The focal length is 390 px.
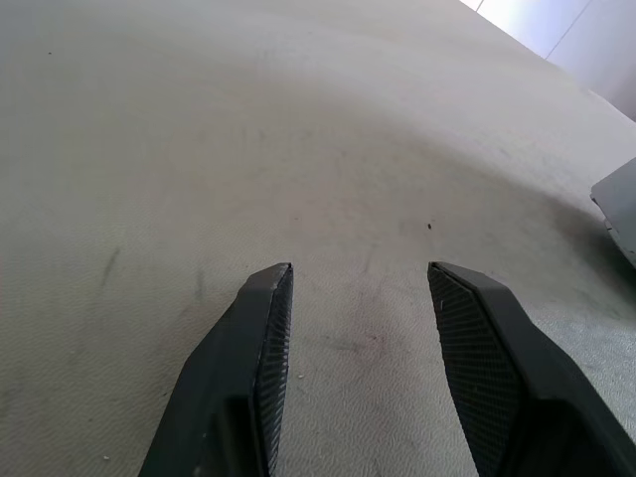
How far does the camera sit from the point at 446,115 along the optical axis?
0.259 metres

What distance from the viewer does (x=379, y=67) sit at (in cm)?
28.2

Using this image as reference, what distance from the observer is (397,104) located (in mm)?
244

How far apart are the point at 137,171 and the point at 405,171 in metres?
0.121

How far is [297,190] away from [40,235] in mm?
86

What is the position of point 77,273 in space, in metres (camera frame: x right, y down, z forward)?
(-0.063, 0.009, 0.101)

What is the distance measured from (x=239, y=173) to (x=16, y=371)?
0.301 ft

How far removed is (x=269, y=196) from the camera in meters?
0.146

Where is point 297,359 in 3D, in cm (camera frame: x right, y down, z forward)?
(-0.6, 3.1, 10.2)

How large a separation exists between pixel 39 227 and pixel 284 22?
0.231 metres

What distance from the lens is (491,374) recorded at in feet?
0.229

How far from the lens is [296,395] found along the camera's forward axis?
9.5 centimetres

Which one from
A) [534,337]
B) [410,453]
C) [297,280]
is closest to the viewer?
[534,337]

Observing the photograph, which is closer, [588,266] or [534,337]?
[534,337]

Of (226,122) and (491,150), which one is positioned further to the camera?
(491,150)

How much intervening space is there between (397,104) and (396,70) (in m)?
0.061

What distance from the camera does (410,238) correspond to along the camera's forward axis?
0.510 ft

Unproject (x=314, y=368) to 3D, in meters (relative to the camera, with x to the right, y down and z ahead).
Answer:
(-0.001, 0.033, 0.101)

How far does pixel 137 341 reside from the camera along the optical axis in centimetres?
9.4

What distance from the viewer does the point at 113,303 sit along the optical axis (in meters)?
0.099

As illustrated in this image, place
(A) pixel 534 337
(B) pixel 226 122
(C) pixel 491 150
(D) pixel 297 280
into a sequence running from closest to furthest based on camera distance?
(A) pixel 534 337
(D) pixel 297 280
(B) pixel 226 122
(C) pixel 491 150

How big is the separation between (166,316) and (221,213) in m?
0.042
